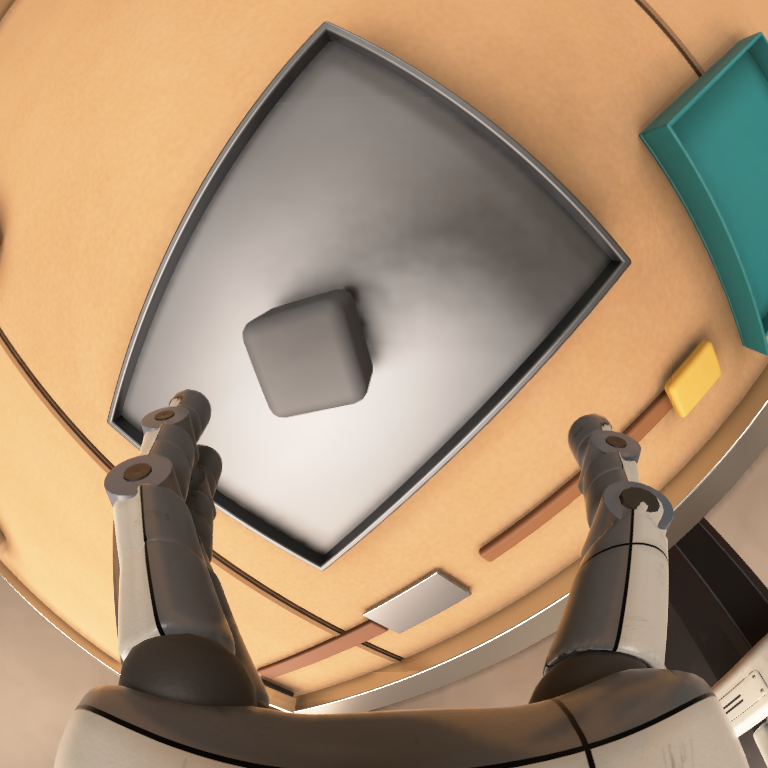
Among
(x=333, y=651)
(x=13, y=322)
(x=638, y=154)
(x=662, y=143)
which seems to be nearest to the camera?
(x=662, y=143)

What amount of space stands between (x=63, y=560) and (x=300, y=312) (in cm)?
53.9

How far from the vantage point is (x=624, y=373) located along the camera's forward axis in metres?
0.240

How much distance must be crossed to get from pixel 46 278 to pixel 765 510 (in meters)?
2.335

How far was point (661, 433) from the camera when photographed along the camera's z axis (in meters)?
0.258

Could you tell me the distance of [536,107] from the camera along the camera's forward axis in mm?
179

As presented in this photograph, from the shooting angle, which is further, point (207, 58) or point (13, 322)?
point (13, 322)

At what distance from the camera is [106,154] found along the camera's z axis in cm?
18.4

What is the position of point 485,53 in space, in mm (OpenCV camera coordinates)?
(67, -219, 166)

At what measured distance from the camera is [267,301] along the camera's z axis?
8.13 inches

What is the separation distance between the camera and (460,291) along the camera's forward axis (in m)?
0.197

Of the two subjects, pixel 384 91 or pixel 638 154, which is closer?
pixel 384 91

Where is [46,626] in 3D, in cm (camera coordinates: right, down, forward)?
(-175.5, 126.1, 100.9)

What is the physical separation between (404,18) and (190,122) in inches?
6.40

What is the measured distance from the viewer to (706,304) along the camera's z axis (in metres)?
0.218

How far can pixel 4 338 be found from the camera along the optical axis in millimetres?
232

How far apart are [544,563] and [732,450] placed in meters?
0.220

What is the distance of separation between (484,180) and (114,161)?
0.265 m

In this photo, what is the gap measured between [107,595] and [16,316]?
0.392 m

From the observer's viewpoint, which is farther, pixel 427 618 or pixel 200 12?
pixel 427 618

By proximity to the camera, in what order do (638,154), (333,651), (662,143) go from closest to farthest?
(662,143) → (638,154) → (333,651)

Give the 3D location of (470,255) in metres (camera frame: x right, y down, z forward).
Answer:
(0.047, -0.070, 0.189)

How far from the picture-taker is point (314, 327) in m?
0.165
